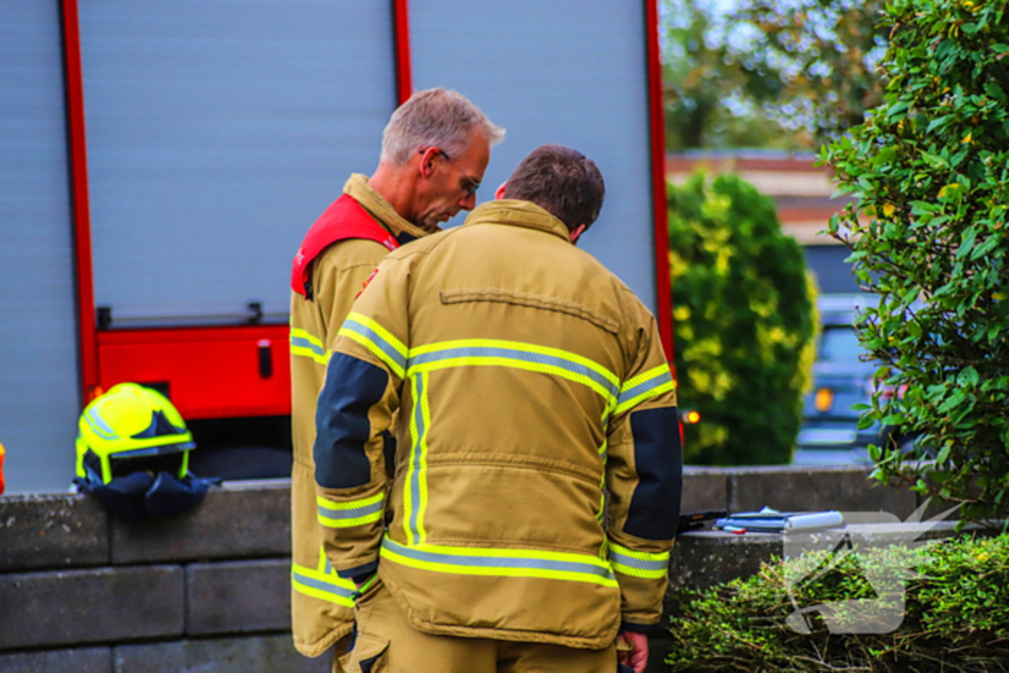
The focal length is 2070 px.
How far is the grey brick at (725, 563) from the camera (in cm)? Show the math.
Endpoints: (670, 556), (782, 556)
Real span ≈ 36.6 cm
Apparent span = 782 - 670 = 112 px
Distance from the camera = focal length · real span / apparent span = 2070 · 36.6 / 112 = 676.4 cm
